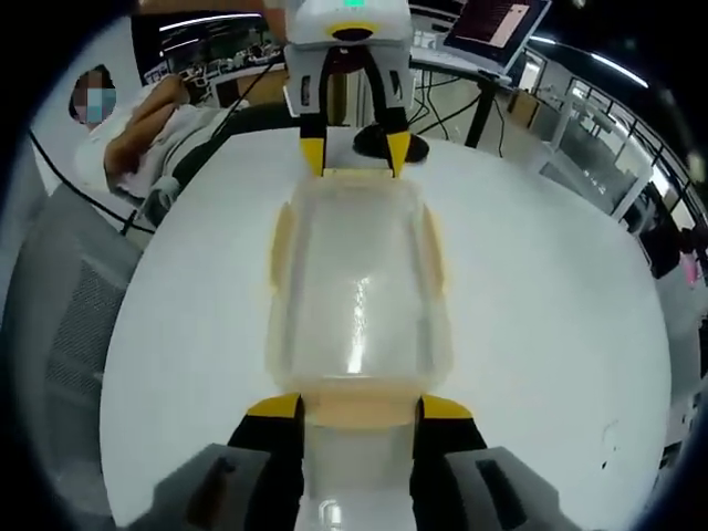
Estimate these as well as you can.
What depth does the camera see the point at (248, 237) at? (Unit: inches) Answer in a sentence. Along the camera's viewing axis, the point at (248, 237) is 8.2 in out.
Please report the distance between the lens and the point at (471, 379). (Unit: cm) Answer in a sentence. The z-distance from the camera to the point at (471, 379) is 15.0 cm.
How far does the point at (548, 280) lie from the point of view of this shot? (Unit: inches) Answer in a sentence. In camera coordinates, the point at (548, 280) has a depth of 7.7 in.
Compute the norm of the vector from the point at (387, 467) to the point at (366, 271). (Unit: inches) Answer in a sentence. The estimated distance from the point at (366, 271) to the point at (387, 467) is 5.4 in.
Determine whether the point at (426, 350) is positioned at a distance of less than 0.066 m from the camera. No.
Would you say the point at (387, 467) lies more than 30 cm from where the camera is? No.
